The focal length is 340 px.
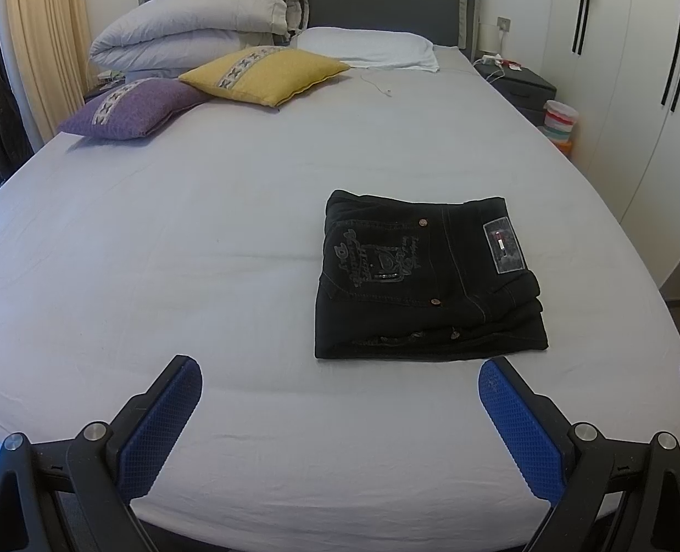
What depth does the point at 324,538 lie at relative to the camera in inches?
8.35

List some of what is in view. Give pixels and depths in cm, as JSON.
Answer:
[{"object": "folded duvet", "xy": [195, 20], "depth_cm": 99.1}, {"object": "bed", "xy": [184, 250], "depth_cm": 43.8}, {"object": "white pillow", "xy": [371, 47], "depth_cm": 130.2}, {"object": "black pants", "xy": [426, 283], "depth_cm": 36.4}, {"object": "purple cushion", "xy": [135, 113], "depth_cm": 69.7}, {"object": "yellow cushion", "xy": [264, 74], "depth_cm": 81.8}]

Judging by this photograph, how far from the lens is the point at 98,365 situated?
0.307m

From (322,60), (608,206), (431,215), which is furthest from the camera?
(608,206)

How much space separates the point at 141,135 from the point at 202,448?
762 millimetres

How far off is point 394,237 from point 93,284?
414 millimetres

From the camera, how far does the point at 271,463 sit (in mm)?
254

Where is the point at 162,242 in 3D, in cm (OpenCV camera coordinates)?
(-25.6, -4.7, 44.9)

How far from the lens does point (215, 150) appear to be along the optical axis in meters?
0.650

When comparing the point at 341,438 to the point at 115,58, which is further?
the point at 115,58

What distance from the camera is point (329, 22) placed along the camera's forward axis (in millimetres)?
1478

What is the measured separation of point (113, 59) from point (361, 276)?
154.2cm

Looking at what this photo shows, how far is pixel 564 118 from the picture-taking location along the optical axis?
144.0 centimetres

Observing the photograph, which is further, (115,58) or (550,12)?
(550,12)

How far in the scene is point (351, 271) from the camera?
1.211 ft

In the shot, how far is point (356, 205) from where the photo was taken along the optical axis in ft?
1.485

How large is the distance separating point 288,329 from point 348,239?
0.125 metres

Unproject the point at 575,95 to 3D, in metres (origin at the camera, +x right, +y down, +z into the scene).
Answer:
(1.418, -1.075, 1.488)
